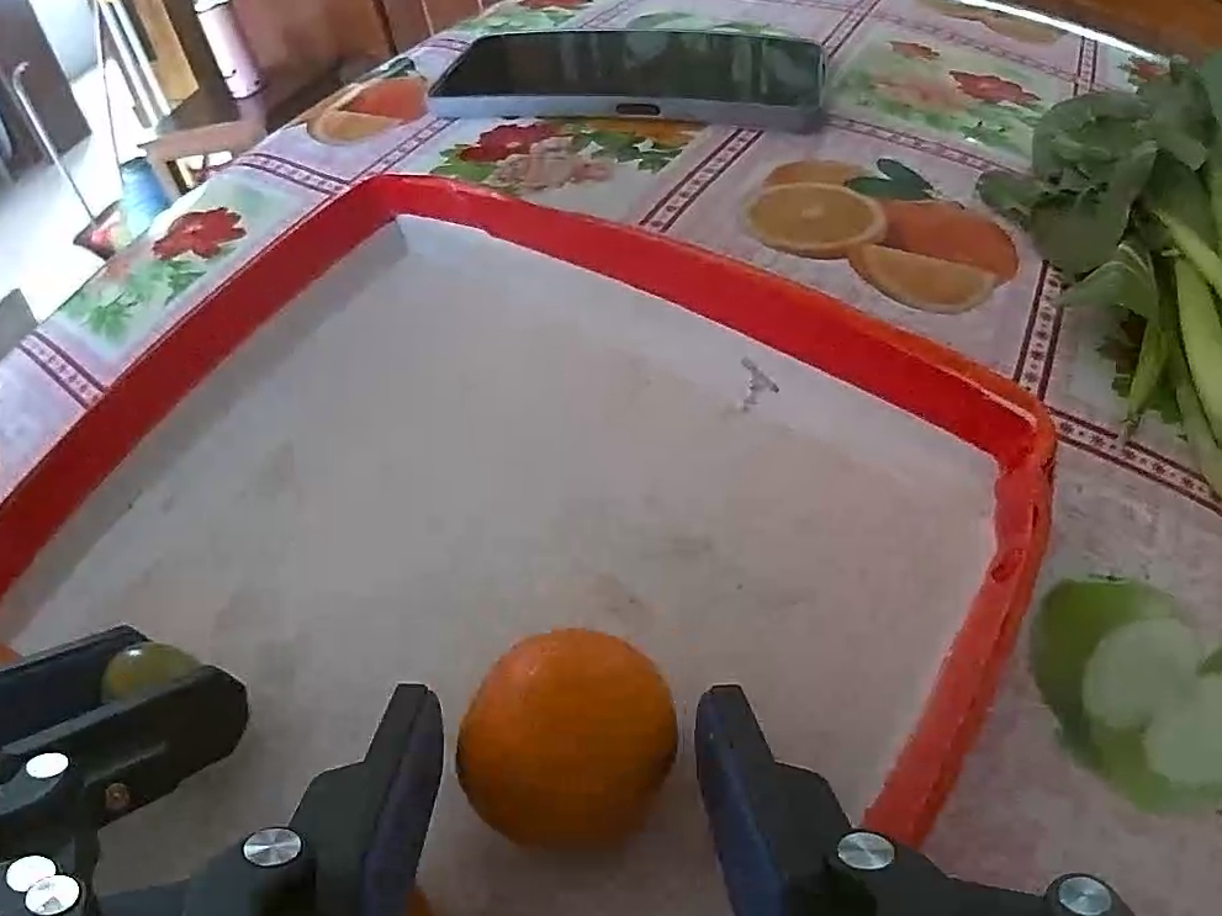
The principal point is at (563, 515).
### Output the position of the phone relative to the camera: x, y, z in cm, axes x right, y down, z forward.
[7.4, -17.0, 25.9]

